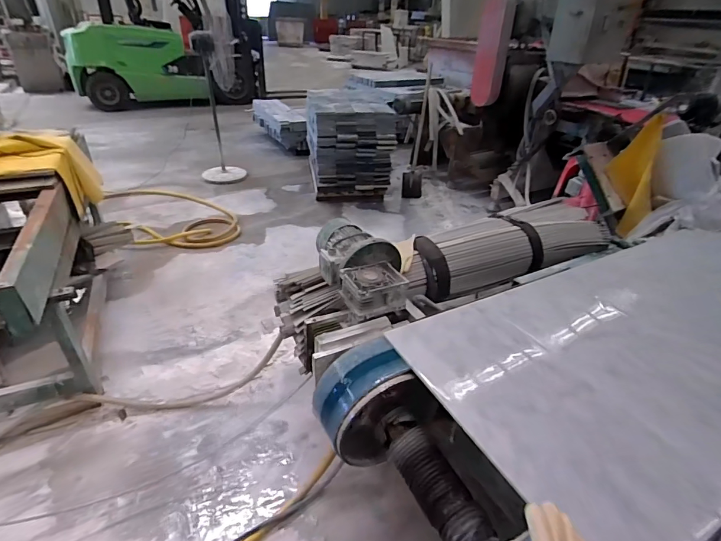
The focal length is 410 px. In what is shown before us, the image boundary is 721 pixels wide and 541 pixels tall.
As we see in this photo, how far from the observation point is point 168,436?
1.532 meters

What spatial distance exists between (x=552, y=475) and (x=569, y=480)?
0.088 ft

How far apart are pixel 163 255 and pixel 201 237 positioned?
0.986ft

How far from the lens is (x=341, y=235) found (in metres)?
1.165

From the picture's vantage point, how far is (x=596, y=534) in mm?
578

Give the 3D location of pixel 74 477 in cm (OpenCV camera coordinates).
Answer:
(-96.1, 69.5, 137.2)

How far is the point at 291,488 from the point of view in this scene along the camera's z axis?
139.1 centimetres

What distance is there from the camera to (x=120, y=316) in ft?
6.231

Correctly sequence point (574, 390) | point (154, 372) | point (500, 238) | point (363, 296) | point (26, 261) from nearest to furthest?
1. point (574, 390)
2. point (363, 296)
3. point (26, 261)
4. point (500, 238)
5. point (154, 372)

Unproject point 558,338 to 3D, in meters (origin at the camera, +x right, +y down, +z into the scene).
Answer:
(0.442, 0.151, 0.915)

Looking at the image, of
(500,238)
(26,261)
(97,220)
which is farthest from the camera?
(97,220)

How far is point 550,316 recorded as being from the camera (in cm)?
105.8

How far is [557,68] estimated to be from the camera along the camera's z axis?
243.9 cm

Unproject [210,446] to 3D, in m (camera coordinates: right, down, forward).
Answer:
(-0.550, 0.643, 1.495)

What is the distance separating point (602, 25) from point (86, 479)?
9.916 feet

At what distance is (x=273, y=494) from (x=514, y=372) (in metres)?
0.951

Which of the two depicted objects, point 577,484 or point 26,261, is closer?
point 577,484

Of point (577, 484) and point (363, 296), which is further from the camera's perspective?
point (363, 296)

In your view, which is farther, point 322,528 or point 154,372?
point 154,372

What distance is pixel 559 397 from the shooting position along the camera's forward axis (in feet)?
2.681

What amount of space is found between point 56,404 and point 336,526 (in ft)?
3.763

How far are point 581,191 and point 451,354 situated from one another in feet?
6.338

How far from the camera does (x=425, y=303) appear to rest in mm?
1136
